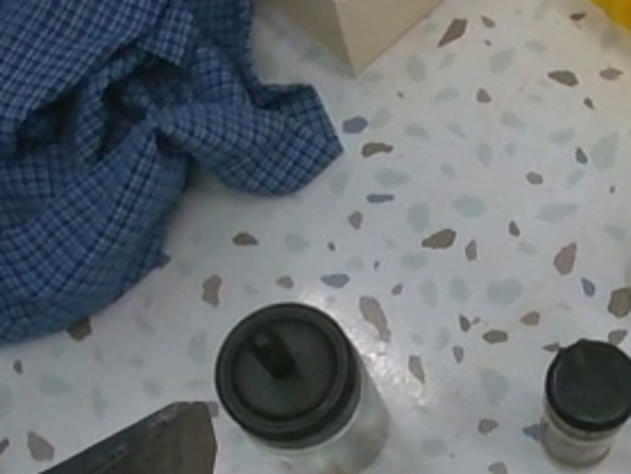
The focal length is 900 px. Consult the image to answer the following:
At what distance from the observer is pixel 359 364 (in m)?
0.397

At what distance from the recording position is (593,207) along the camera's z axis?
20.18 inches

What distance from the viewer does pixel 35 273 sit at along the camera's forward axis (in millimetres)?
500

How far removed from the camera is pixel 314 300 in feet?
1.714

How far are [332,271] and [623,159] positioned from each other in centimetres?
18.6

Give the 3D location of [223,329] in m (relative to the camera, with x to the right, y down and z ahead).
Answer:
(-0.051, 0.054, 0.526)

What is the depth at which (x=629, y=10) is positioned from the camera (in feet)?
1.768

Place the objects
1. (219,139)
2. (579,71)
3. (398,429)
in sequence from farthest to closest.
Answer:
(579,71), (219,139), (398,429)

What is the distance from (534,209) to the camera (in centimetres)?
51.9

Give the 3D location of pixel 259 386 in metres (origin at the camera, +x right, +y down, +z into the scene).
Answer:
(-0.023, 0.065, 0.389)

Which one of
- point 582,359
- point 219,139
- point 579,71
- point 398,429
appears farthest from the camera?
point 579,71

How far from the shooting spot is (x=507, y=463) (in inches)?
18.11

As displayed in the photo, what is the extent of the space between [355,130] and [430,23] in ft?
0.299

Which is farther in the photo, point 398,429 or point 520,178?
point 520,178

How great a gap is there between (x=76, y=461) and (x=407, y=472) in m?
0.372

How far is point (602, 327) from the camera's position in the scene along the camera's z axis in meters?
0.481

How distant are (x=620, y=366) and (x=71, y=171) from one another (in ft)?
1.088

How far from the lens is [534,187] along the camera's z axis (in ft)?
1.723

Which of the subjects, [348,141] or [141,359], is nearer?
[141,359]

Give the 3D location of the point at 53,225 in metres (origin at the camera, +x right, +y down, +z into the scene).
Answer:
(-0.138, -0.005, 0.508)

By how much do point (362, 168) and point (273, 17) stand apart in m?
0.127

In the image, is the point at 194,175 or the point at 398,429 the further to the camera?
the point at 194,175

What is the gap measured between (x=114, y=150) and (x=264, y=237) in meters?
0.096
